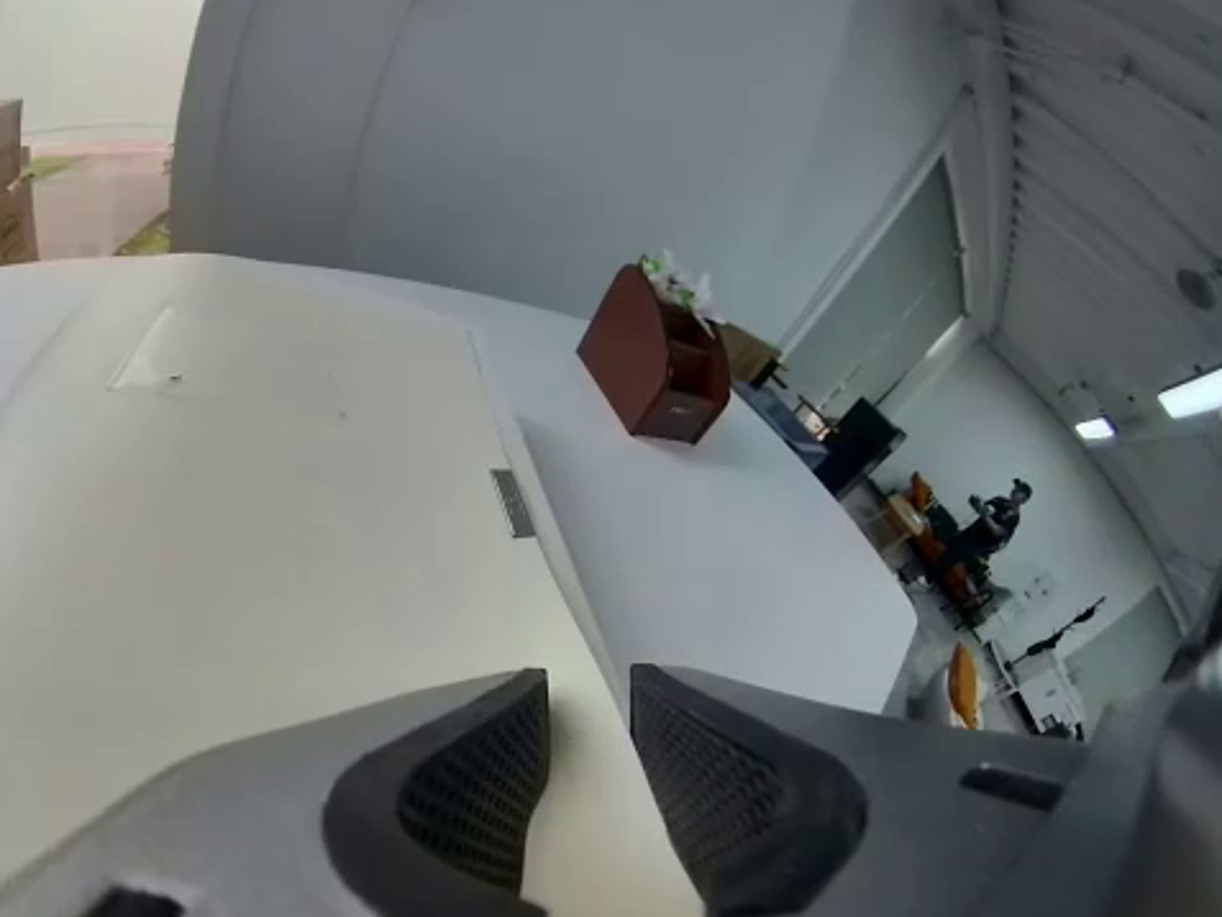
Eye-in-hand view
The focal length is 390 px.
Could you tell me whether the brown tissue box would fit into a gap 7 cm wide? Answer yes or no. no
